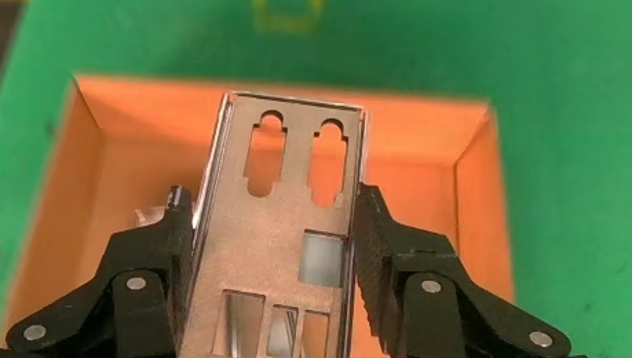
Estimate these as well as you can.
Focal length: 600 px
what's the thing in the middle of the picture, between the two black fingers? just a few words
a metal piece with cutouts
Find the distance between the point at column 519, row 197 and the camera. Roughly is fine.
0.29 metres
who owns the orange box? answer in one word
unknown
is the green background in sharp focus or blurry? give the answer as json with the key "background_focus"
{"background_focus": "blurry"}
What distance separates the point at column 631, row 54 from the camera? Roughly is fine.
0.33 metres
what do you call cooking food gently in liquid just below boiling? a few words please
simmering or poaching
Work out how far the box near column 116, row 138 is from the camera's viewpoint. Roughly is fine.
0.28 metres
